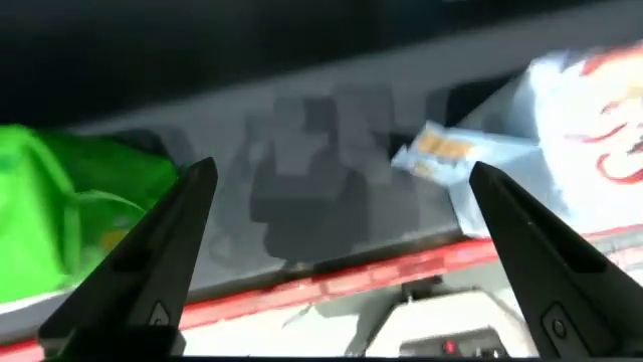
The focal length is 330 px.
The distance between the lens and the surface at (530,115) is 5.1 in.
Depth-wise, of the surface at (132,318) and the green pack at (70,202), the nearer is the surface at (132,318).
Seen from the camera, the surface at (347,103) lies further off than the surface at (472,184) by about 4.7 in.
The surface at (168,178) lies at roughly 8.7 in from the camera.
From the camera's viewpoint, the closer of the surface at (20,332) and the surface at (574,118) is the surface at (574,118).
